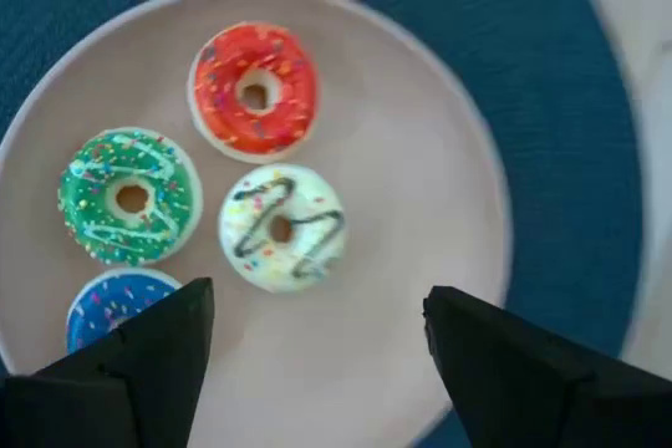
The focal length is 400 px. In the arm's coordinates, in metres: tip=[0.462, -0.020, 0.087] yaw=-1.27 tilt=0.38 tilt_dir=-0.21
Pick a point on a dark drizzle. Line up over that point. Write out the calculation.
Dark drizzle: pixel (312, 219)
Spot straight below the gripper: (294, 278)
Offset right in the image ~ 0.007 m
Offset up in the image ~ 0.021 m
Image right, in the arm's axes = (cos(yaw), sin(yaw)) = (cos(-1.27), sin(-1.27)) = (0.296, -0.955)
Image up, in the arm's axes = (-sin(yaw), cos(yaw)) = (0.955, 0.296)
Move = offset right * image right + offset up * image up = 0.007 * (0.296, -0.955) + 0.021 * (0.955, 0.296) = (0.022, 0.000) m
New position = tip + move = (0.462, -0.020) + (0.022, 0.000) = (0.484, -0.020) m
Distance to move = sqrt(0.022**2 + 0.000**2) = 0.022 m
Lined up before moving (within 0.02 m)? 0.022 >= 0.02, so no
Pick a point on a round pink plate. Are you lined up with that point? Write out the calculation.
Round pink plate: pixel (408, 187)
Spot straight below the gripper: (294, 278)
Offset right in the image ~ 0.054 m
Offset up in the image ~ 0.036 m
Image right, in the arm's axes = (cos(yaw), sin(yaw)) = (cos(-1.27), sin(-1.27)) = (0.296, -0.955)
Image up, in the arm's axes = (-sin(yaw), cos(yaw)) = (0.955, 0.296)
Move = offset right * image right + offset up * image up = 0.054 * (0.296, -0.955) + 0.036 * (0.955, 0.296) = (0.050, -0.041) m
New position = tip + move = (0.462, -0.020) + (0.050, -0.041) = (0.512, -0.061) m
Distance to move = sqrt(0.050**2 + (-0.041)**2) = 0.065 m
Lined up (within 0.02 m)? 0.065 >= 0.02, so no
